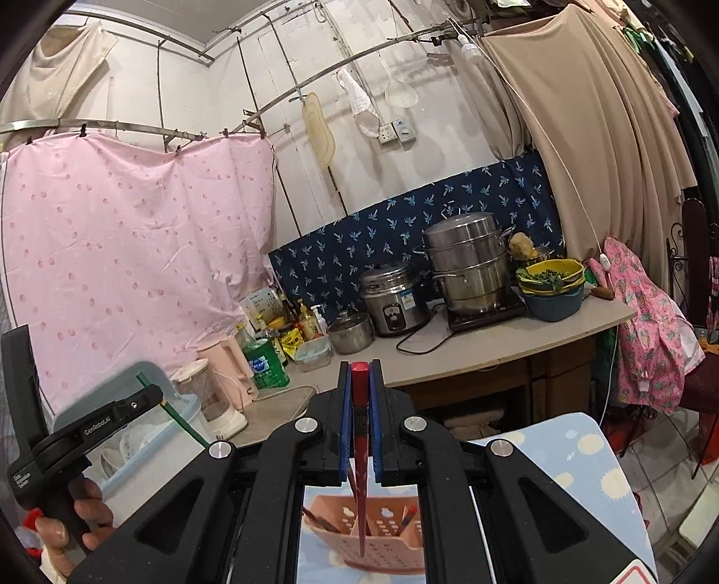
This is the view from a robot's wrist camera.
The distance from the camera to point [332, 79] comes out to 1.14 m.
The Euclidean distance from point [561, 348] to the blue spotted tablecloth at [565, 458] measures 0.50 m.
As for point [388, 198] and the blue spotted tablecloth at [565, 458], the farther away is point [388, 198].
